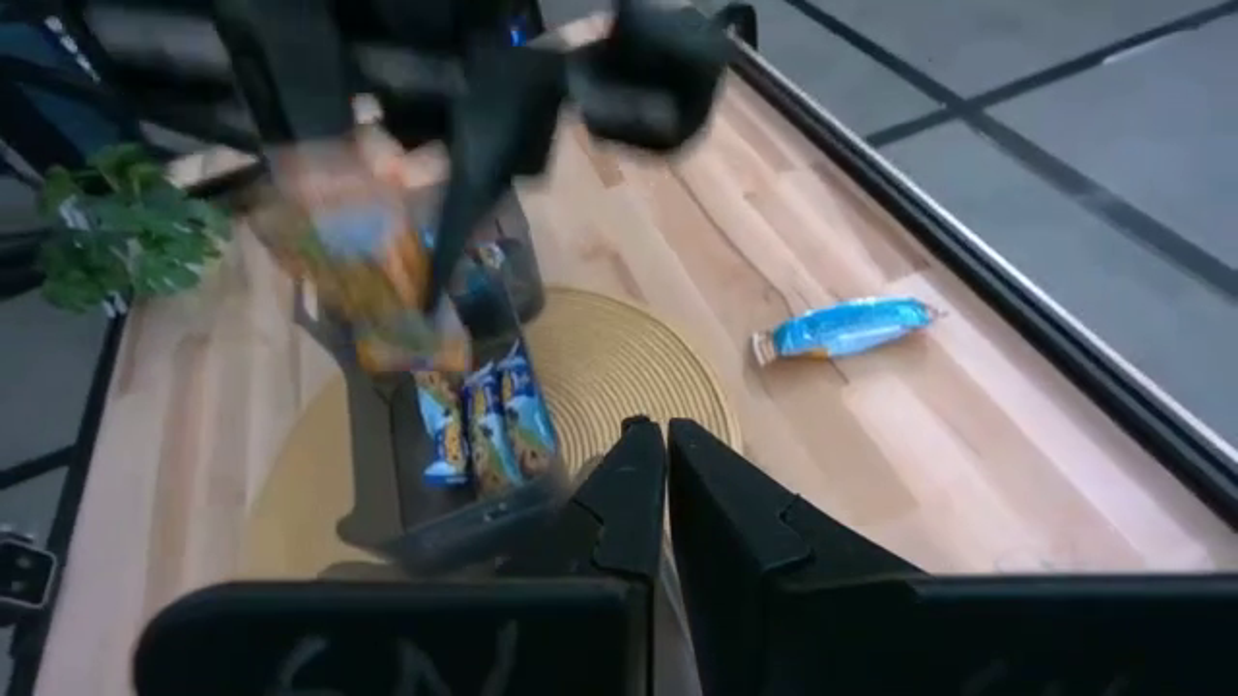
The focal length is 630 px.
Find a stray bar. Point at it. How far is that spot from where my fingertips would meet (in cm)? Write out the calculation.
Where the fingertips would meet: pixel (675, 450), depth ≈ 10.9 cm
Stray bar: pixel (848, 331), depth ≈ 45.6 cm
Ahead = object depth - fingertip depth = 45.6 - 10.9 = 34.7 cm
Right of the fingertips ≈ 15.9 cm
Down from the fingertips ≈ -2.7 cm
Total distance = √(ahead² + right² + down²) = √(34.7² + 15.9² + (-2.7)²) = 38.3 cm
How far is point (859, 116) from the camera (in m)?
2.048
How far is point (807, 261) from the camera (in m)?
0.536
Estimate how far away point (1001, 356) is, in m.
0.444
